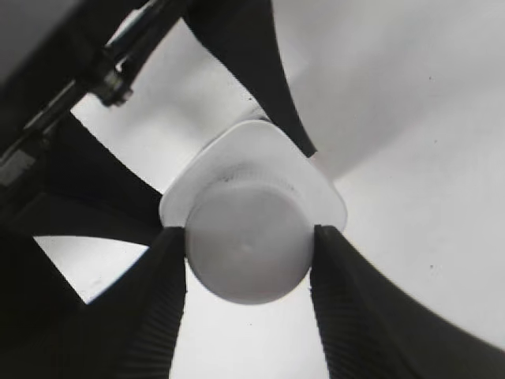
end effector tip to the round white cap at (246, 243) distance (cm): 0.7
